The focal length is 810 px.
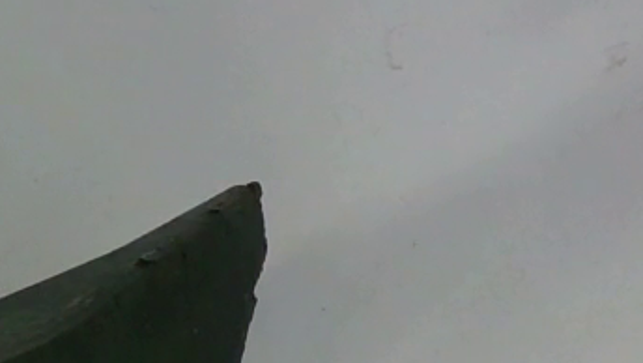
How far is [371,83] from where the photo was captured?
30.2 centimetres

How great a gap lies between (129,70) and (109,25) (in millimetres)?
16

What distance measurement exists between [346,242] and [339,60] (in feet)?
0.221

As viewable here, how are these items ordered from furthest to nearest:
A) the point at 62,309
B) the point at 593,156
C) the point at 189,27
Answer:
the point at 593,156, the point at 189,27, the point at 62,309

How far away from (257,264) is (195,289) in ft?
0.102

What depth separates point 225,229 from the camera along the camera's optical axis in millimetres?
139

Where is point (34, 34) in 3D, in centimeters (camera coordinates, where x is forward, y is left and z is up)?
(28.7, 9.2, 4.9)

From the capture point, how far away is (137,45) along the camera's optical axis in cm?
29.1

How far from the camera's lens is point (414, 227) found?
0.310 metres

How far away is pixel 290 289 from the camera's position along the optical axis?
30.7 centimetres

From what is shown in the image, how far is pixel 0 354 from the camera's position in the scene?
86 millimetres

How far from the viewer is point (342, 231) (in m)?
0.307

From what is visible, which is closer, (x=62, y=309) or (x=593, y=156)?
(x=62, y=309)

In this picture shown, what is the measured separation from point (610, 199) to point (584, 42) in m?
0.066

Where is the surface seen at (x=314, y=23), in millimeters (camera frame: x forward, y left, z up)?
(297, 2, 58)

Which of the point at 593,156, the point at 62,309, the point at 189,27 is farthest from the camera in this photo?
the point at 593,156

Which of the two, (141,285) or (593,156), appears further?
(593,156)

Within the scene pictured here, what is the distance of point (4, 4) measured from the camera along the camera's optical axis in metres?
0.285

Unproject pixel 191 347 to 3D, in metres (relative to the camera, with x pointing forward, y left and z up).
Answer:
(0.126, 0.018, -0.024)

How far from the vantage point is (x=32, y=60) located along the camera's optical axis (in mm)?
288

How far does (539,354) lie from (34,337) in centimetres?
26.4

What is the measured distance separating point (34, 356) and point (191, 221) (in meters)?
0.046
